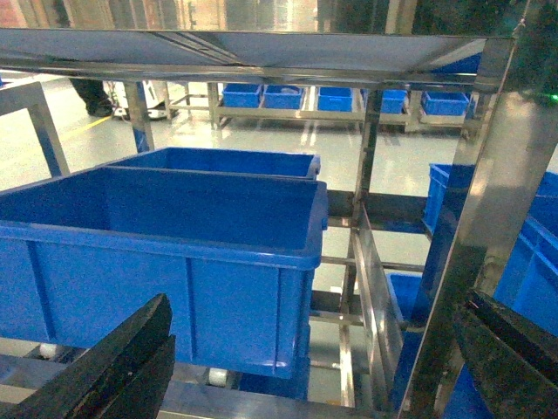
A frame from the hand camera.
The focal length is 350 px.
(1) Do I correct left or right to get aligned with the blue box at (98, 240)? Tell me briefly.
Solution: My answer: left.
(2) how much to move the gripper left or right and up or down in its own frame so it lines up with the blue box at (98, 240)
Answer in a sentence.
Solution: Move the gripper 8.1 in left and 5.4 in down.
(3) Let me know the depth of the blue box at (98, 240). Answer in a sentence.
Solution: The depth is 14.5 in.
